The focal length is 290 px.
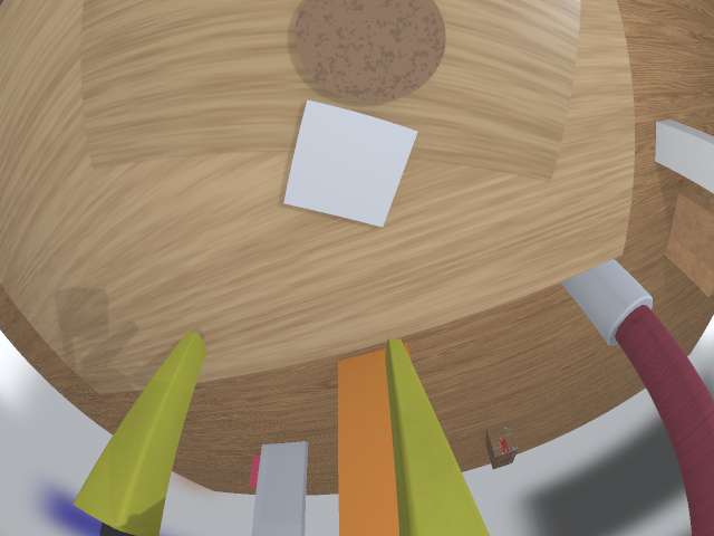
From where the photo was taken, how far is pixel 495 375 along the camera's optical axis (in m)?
1.80

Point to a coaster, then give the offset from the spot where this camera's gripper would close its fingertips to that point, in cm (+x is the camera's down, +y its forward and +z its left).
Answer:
[370, 46], offset (-15.3, 2.6, -3.3)

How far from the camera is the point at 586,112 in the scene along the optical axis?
0.15m

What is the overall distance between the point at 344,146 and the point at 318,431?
2434mm

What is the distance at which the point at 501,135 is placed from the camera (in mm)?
165

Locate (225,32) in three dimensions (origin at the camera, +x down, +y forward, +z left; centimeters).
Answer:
(-13.8, 12.2, 7.7)

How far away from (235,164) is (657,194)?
205.9cm

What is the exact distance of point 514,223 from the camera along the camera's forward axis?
20.4 centimetres

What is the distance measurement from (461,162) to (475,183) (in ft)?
0.07

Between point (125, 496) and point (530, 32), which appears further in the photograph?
point (530, 32)

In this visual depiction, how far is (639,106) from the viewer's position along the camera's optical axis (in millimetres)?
782

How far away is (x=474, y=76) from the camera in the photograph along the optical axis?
0.472ft

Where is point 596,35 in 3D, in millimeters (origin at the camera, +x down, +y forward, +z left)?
(-170, 114, -175)

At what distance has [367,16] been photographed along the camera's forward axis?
12.1 cm

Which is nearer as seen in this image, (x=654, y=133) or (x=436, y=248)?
(x=436, y=248)

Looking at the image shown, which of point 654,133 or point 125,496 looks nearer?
point 125,496

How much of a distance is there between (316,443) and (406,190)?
268.3cm

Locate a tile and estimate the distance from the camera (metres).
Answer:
(347, 163), 0.172 metres

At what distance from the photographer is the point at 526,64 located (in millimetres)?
136
